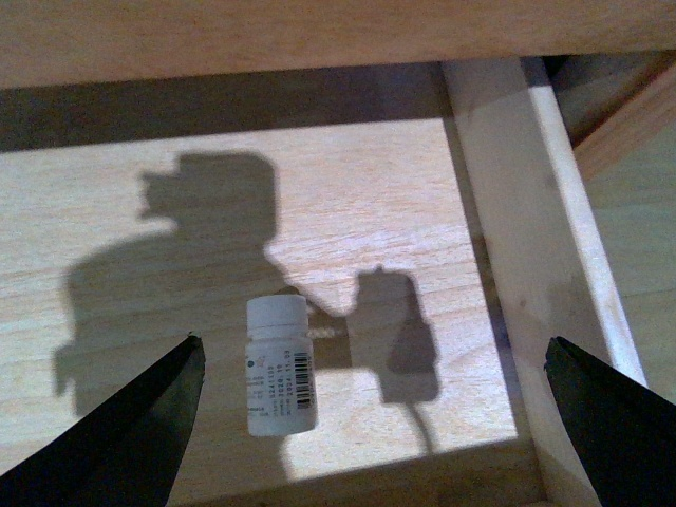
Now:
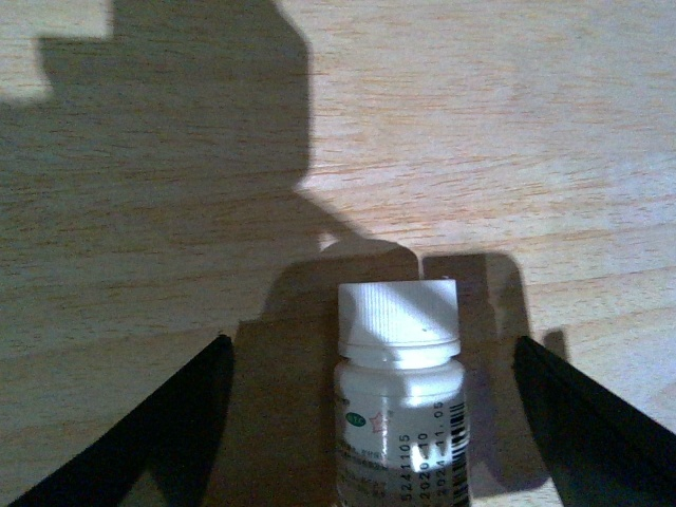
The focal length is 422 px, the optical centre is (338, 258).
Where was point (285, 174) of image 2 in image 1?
[225, 252]
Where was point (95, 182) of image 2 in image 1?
[128, 262]
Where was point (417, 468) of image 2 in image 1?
[277, 382]
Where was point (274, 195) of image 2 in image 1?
[219, 263]
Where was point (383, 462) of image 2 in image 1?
[261, 380]
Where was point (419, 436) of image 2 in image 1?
[277, 366]
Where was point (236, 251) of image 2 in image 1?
[199, 293]
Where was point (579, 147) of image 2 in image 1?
[391, 224]
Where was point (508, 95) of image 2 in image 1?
[348, 200]
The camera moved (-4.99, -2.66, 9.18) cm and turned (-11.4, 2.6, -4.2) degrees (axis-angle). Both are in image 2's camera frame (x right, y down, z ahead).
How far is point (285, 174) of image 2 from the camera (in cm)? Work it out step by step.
Match in image 1: (225, 252)
Lens distortion: small
With the camera's turn undone = (225, 252) rotated by (11.4, -2.6, 4.2) degrees = (205, 157)
Shift in x = 205 - 285 = -80 px
Pixels from centre = 205 - 338 = -133 px
Depth = (focal length * move right - pixels from centre * move ahead) / shift = (422 * (-4.99) - (-133) * 9.18) / (-80) = (-2105.78 - (-1220.94)) / (-80) = -884.84 / (-80) = 11.1 cm
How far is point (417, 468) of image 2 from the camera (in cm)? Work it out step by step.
Match in image 1: (277, 382)
Lens distortion: small
With the camera's turn undone = (277, 382) rotated by (11.4, -2.6, 4.2) degrees = (254, 290)
Shift in y = 290 - 468 = -178 px
Pixels from centre = 290 - 258 = 32 px
Depth = (focal length * move down - pixels from centre * move ahead) / shift = (422 * (-2.66) - 32 * 9.18) / (-178) = (-1122.52 - 293.76) / (-178) = -1416.28 / (-178) = 8.0 cm
